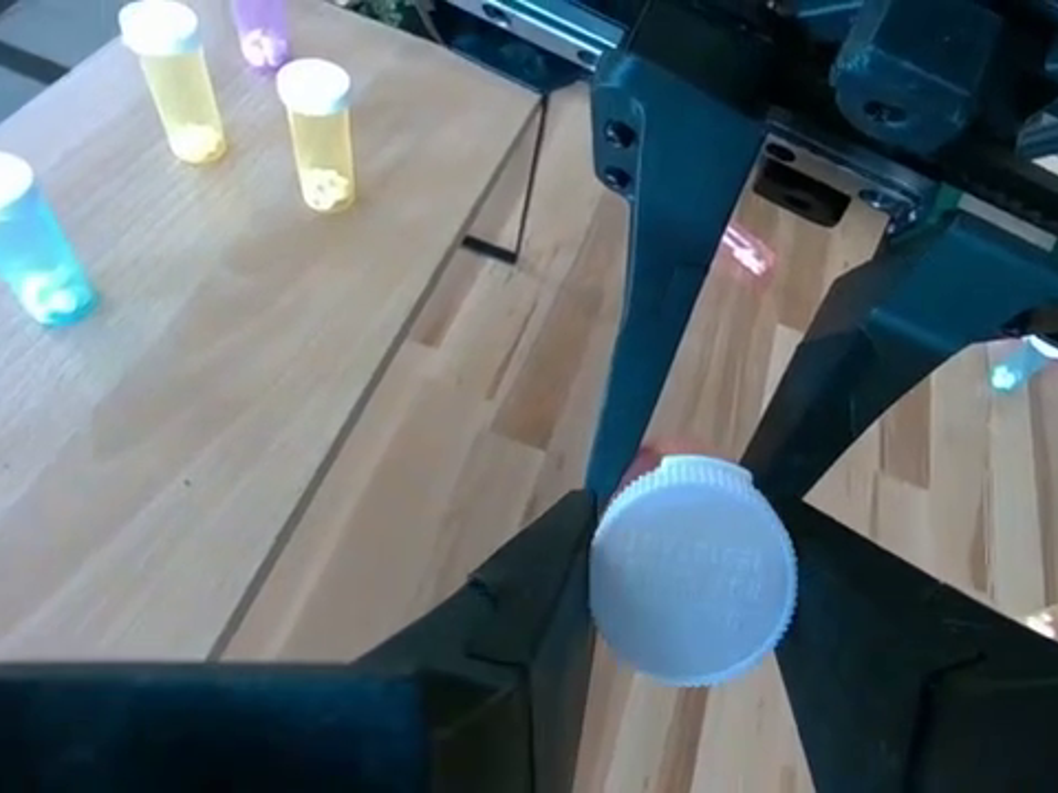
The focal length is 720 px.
Prompt: From which side of the photo should a sideways-moving cover start so that the pale yellow bottle at (316,84) stays visible longer than the white cap at (693,595), right or left?
Response: right

Prompt: Mirror the photo across its vertical centre line. From the pale yellow bottle at (316,84), which way is the white cap at (693,595) now, right or left?
Response: left

